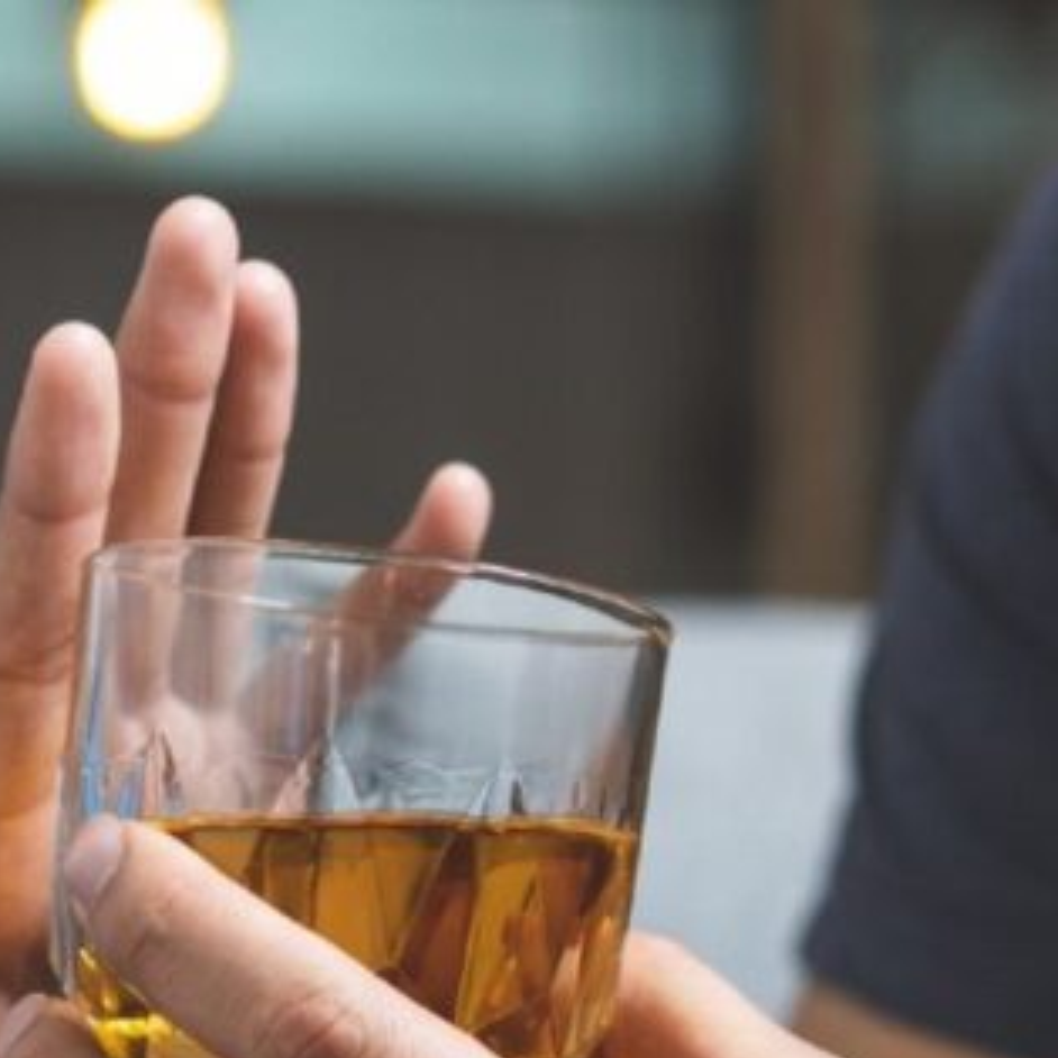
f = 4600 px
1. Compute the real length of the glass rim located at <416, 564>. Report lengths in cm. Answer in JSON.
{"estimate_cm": 8.1}
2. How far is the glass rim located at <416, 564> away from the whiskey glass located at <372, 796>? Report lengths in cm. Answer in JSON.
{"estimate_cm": 3.5}
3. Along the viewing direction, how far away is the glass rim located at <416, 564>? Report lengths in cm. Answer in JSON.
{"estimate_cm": 63.9}
